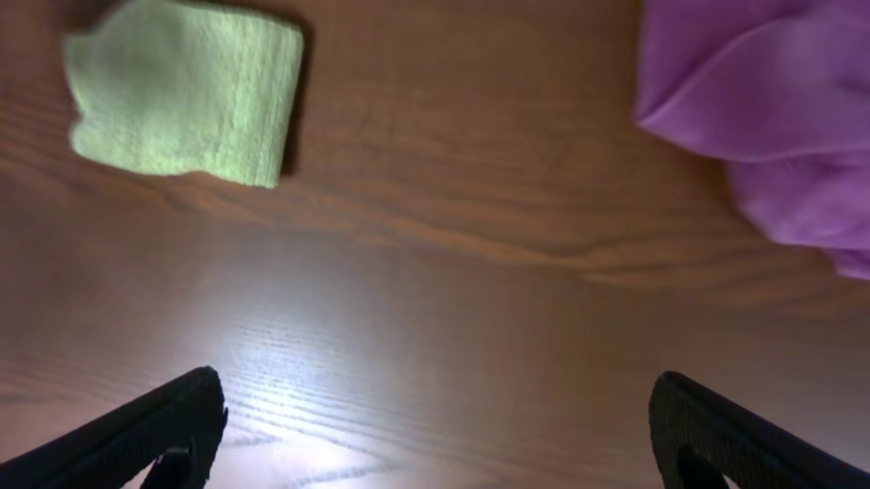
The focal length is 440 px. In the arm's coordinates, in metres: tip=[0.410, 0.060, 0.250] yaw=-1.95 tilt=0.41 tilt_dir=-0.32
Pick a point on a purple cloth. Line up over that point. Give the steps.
Purple cloth: pixel (756, 63)
Where the gripper would land: (440, 279)
Offset right in the picture ~ 0.203 m
Offset up in the picture ~ 0.149 m
Picture right, in the arm's axes = (cos(yaw), sin(yaw)) = (cos(-1.95), sin(-1.95)) = (-0.370, -0.929)
Picture up, in the arm's axes = (-sin(yaw), cos(yaw)) = (0.929, -0.370)
Move = offset right * picture right + offset up * picture up = 0.203 * (-0.370, -0.929) + 0.149 * (0.929, -0.370) = (0.063, -0.244) m
Target = tip + move = (0.410, 0.060) + (0.063, -0.244) = (0.473, -0.184) m
Length of the move = sqrt(0.063**2 + (-0.244)**2) = 0.252 m
Lined up before the move (within 0.02 m)? 0.252 >= 0.02, so no
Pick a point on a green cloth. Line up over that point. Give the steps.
Green cloth: pixel (182, 69)
Where the gripper would land: (440, 279)
Offset right in the picture ~ -0.190 m
Offset up in the picture ~ 0.156 m
Picture right, in the arm's axes = (cos(yaw), sin(yaw)) = (cos(-1.95), sin(-1.95)) = (-0.370, -0.929)
Picture up, in the arm's axes = (-sin(yaw), cos(yaw)) = (0.929, -0.370)
Move = offset right * picture right + offset up * picture up = -0.190 * (-0.370, -0.929) + 0.156 * (0.929, -0.370) = (0.215, 0.119) m
Target = tip + move = (0.410, 0.060) + (0.215, 0.119) = (0.625, 0.179) m
Length of the move = sqrt(0.215**2 + 0.119**2) = 0.246 m
Lined up before the move (within 0.02 m)? 0.246 >= 0.02, so no
